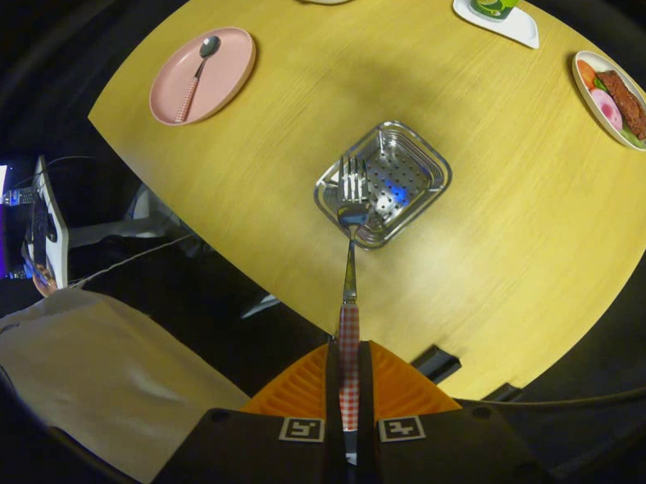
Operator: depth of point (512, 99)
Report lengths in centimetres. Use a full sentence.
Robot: Seen from the camera, point (512, 99) lies at a depth of 21.7 centimetres.
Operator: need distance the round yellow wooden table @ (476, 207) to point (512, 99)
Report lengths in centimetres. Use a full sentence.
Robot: The vector from the round yellow wooden table @ (476, 207) to point (512, 99) has a length of 16.9 centimetres.
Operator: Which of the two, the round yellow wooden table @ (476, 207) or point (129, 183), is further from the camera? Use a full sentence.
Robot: Out of the round yellow wooden table @ (476, 207) and point (129, 183), the one further from the camera is point (129, 183).
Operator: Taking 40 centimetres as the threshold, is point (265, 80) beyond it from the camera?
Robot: No
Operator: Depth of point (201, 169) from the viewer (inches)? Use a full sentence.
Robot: The camera is separated from point (201, 169) by 13.4 inches.
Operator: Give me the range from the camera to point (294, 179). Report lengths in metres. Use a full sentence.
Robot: Measured from the camera, point (294, 179) is 0.309 metres away.
